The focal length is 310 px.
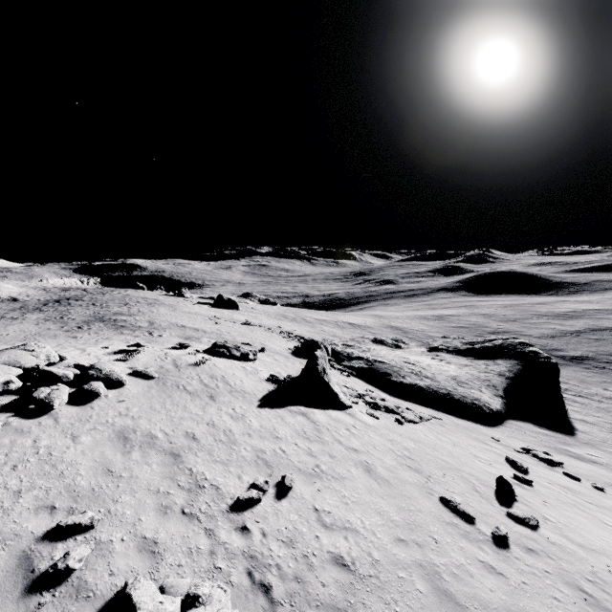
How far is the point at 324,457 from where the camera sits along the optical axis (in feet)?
37.0

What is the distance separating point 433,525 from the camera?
9188 mm

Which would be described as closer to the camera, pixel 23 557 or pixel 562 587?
pixel 23 557

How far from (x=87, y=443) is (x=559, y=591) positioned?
13292mm

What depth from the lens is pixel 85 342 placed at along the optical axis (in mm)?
22906

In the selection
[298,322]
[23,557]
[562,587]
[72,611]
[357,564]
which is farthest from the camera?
[298,322]

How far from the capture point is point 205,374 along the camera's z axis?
1579 cm

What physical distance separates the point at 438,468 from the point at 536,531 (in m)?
3.50

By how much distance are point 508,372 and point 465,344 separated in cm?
1111

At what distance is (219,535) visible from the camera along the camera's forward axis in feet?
23.5

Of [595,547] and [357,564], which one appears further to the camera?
[595,547]

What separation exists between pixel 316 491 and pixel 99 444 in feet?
21.7

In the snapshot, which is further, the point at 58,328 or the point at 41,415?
the point at 58,328

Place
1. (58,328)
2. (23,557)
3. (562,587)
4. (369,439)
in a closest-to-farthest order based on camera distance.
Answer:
1. (23,557)
2. (562,587)
3. (369,439)
4. (58,328)

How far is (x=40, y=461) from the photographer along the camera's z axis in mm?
7742

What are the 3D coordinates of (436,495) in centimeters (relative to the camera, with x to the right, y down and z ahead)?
(456, 663, 1069)

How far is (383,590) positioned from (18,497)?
27.3 ft

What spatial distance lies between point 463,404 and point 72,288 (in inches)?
3357

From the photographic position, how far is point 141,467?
8531 millimetres

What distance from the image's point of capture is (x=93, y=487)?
7.51 m

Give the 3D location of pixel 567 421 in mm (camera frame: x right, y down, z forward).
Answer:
(22476, 9902, 26297)

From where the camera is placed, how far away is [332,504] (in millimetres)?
9047

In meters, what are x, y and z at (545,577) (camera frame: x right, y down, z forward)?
(6.42, 7.27, 8.20)
